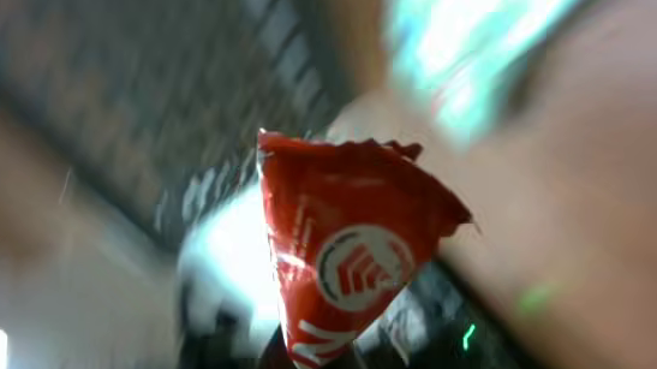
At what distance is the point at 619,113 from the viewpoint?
139 millimetres

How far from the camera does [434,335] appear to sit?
14.81 inches

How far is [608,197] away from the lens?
16.4cm

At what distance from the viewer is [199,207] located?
1.361ft

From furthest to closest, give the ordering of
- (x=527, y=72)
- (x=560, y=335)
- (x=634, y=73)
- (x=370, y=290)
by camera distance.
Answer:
(x=560, y=335)
(x=527, y=72)
(x=634, y=73)
(x=370, y=290)

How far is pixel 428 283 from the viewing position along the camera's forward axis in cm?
41.3

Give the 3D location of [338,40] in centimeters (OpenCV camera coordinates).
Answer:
(0.9, -13.6, 36.8)

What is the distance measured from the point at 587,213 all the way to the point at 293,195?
17.1 centimetres

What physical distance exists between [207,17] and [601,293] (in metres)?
0.323

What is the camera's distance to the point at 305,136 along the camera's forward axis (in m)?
0.420

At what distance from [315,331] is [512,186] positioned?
19.7cm

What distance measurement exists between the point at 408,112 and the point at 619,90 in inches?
7.04

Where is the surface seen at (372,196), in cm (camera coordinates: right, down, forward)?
(0.7, 0.2, 6.3)

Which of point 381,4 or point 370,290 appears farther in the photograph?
point 381,4

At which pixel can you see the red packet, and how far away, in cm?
(345,256), 6.1 cm

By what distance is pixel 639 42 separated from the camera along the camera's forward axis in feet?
0.393

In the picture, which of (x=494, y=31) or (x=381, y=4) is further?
(x=381, y=4)

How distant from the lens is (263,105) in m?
0.378
